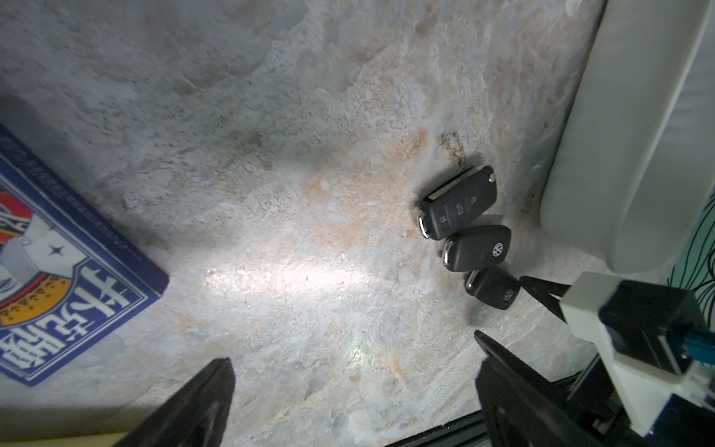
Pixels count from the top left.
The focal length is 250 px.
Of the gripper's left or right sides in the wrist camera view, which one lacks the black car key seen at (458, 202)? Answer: left
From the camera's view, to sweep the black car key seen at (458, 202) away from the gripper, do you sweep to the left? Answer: no
